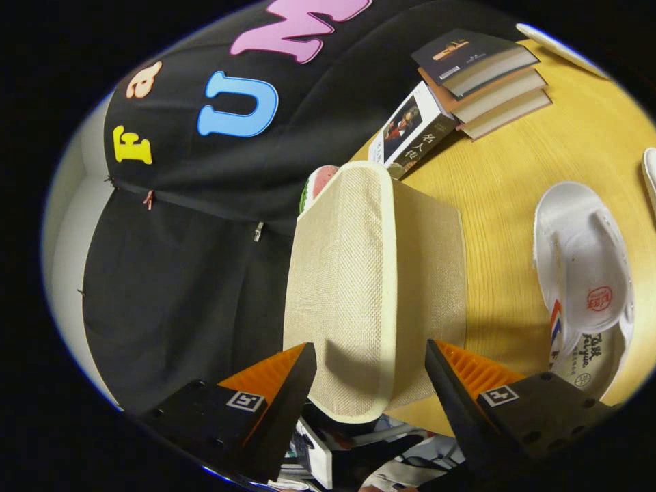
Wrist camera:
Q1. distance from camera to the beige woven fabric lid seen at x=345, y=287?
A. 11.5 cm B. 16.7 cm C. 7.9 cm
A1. B.

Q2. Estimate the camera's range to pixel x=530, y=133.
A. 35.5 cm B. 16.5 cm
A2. B.

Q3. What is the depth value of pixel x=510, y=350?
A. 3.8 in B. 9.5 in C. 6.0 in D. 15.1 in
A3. C.

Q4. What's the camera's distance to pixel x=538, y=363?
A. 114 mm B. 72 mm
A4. A.

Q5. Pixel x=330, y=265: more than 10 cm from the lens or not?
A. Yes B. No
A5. A.

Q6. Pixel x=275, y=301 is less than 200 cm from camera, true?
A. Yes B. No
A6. A.

